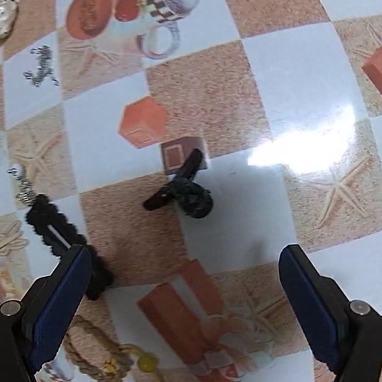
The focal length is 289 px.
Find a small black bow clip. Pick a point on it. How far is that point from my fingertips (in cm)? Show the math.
Where the fingertips would meet: at (186, 253), depth ~ 12.9 cm
Small black bow clip: at (184, 189), depth ~ 15.8 cm
Forward = object depth - fingertip depth = 15.8 - 12.9 = 2.9 cm
Right of the fingertips ~ -0.1 cm
Down from the fingertips ~ -2.8 cm
Total distance = sqrt(forward**2 + right**2 + down**2) = sqrt(2.9**2 + (-0.1)**2 + (-2.8)**2) = 4.0 cm
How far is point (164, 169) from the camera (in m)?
0.172
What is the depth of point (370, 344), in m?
0.053
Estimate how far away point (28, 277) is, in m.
0.196
